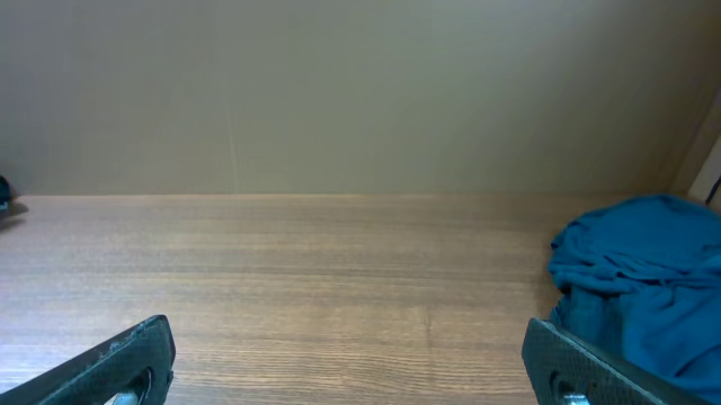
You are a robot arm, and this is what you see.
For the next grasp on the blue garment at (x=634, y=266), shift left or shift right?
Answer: right
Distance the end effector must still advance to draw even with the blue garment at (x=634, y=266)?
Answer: 0.217 m
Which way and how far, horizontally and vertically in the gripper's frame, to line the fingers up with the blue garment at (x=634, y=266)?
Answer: right 0.262 m, down 0.127 m
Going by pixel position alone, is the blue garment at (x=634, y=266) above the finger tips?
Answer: yes
